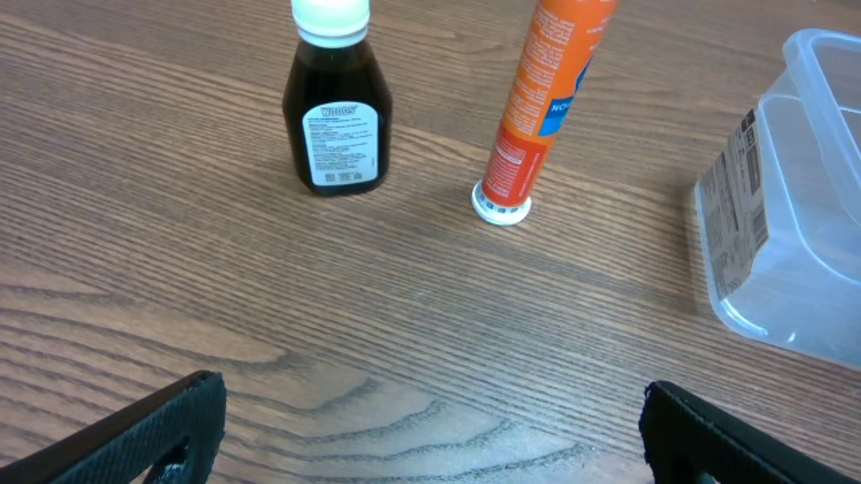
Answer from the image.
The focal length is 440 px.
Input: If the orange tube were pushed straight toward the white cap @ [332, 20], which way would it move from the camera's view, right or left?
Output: left
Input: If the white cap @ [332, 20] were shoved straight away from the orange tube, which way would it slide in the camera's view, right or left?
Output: left
